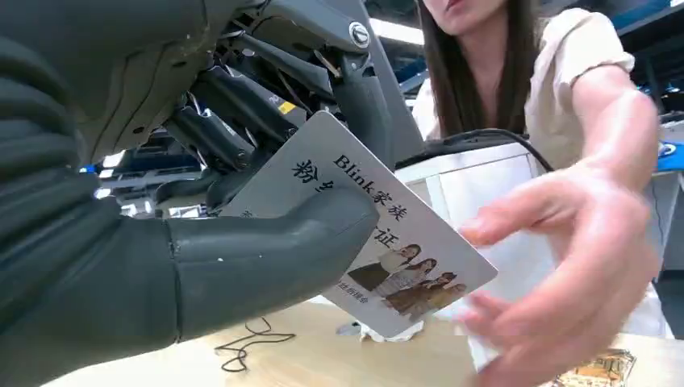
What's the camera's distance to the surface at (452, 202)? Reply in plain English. The range from the camera to the surface at (452, 202) is 33.4 cm.
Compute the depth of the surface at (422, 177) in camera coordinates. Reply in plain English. The depth of the surface at (422, 177) is 33.8 cm.
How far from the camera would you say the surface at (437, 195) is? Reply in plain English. From the viewpoint of this photo, the surface at (437, 195) is 33.4 cm away.
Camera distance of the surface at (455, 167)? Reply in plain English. Looking through the camera, the surface at (455, 167) is about 33.9 cm away.
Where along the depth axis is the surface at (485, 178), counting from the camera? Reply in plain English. From the viewpoint of this photo, the surface at (485, 178) is 35.8 cm away.
